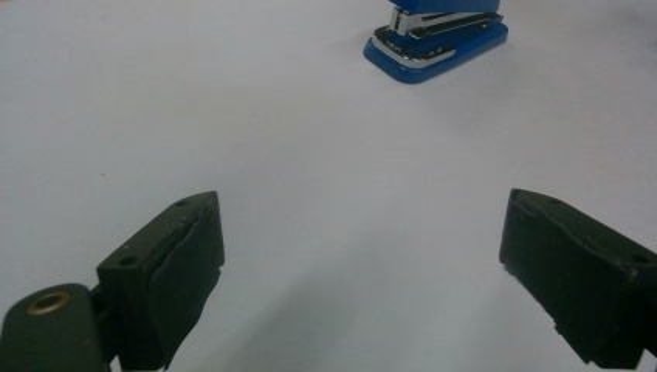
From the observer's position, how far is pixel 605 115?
0.24 m

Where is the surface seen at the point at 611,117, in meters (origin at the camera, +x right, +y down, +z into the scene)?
(0.203, -0.050, 0.240)

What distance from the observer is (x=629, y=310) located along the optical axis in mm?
62

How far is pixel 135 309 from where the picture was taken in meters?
0.06

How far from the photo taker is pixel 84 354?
4.9 centimetres

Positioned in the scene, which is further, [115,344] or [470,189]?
[470,189]

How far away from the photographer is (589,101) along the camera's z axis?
250 mm

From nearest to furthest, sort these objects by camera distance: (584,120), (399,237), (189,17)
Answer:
(399,237), (584,120), (189,17)

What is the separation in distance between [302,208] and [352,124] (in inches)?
2.84

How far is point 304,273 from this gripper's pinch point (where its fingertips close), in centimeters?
5.2

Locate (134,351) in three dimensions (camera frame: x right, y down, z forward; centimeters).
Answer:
(-3.8, 3.2, 6.5)

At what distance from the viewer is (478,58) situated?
0.914 feet

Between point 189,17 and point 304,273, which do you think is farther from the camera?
point 189,17

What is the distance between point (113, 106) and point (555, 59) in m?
0.34

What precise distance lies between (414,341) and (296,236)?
2.69 inches

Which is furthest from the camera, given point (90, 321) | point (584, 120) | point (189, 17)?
point (189, 17)

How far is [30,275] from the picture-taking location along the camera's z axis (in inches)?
5.54

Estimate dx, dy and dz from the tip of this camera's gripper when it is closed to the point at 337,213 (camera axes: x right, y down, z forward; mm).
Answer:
(-5, 6, 58)

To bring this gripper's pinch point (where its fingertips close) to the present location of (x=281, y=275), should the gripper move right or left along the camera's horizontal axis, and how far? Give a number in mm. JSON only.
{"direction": "left", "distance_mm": 31}

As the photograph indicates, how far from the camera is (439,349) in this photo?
0.438ft

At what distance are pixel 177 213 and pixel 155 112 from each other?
0.508 feet

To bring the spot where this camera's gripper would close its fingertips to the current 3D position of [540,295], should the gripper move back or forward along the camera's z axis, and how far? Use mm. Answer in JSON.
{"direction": "back", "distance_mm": 34}

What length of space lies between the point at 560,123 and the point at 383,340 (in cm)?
19.8

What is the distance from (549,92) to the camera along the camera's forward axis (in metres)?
0.25

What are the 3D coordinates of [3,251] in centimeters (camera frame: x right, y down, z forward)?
(-14.2, 2.9, 14.6)

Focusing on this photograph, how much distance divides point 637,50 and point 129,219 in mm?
428

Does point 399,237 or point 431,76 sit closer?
point 399,237
